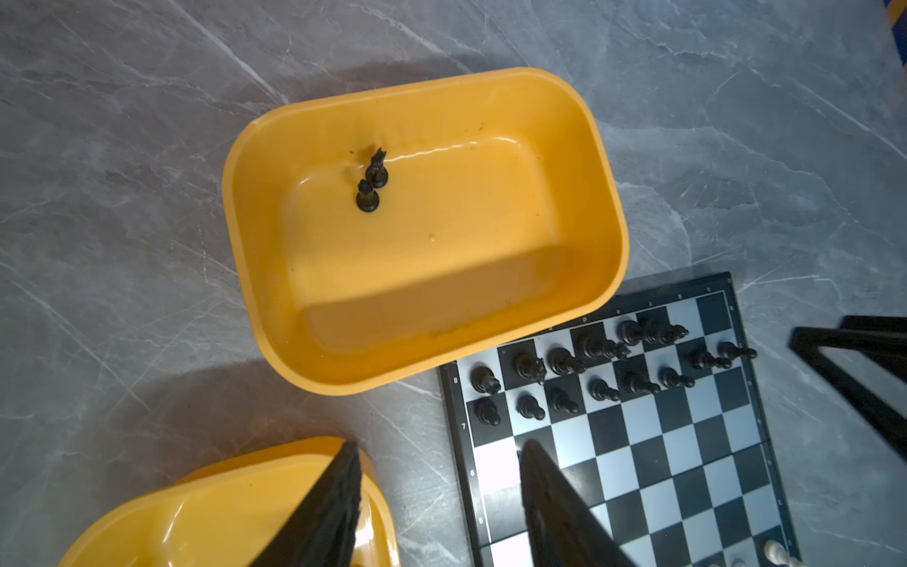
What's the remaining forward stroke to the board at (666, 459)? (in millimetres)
108 mm
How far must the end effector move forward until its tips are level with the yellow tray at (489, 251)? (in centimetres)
18.6 cm
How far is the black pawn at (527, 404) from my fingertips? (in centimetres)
16.1 cm
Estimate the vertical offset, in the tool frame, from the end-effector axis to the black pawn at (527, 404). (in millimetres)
98 mm down
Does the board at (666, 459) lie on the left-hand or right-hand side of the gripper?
right
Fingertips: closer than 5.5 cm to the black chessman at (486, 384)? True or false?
false
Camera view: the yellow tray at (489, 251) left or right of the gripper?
right
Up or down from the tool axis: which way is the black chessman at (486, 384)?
down
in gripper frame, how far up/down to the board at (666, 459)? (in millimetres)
155 mm down
